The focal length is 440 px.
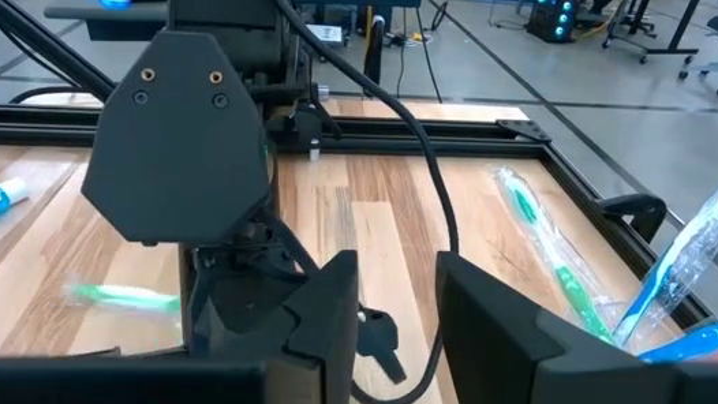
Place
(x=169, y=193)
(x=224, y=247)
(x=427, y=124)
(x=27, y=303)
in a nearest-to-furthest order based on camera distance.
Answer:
(x=169, y=193)
(x=224, y=247)
(x=27, y=303)
(x=427, y=124)

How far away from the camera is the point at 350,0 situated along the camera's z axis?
93.0 cm

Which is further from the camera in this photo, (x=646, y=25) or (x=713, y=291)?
(x=646, y=25)

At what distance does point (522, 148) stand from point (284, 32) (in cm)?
45.9

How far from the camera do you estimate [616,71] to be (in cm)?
386.2

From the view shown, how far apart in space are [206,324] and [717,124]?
12.755 feet

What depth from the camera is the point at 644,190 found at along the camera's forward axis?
2256 millimetres

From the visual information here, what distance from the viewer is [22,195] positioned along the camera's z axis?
440 millimetres

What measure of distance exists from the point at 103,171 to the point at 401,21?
4.498 m

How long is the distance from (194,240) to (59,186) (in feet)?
1.341

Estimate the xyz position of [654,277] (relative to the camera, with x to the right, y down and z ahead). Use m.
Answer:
(0.187, 0.048, 0.281)

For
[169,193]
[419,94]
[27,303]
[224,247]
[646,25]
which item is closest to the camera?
[169,193]

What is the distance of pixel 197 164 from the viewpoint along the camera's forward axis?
0.511ft

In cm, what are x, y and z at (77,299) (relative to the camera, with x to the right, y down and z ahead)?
(-22.5, 7.8, 35.0)

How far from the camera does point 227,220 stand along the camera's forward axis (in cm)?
15.6

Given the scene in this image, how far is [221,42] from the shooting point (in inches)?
8.72

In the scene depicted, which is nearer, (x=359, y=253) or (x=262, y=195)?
(x=262, y=195)

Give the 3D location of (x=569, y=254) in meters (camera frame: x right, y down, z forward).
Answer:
(0.215, 0.054, 0.454)

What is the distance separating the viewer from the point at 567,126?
282.2cm

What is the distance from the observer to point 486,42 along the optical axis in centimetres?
423.5

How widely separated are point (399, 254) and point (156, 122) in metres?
0.306

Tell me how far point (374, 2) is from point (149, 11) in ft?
1.495

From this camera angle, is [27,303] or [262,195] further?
[27,303]
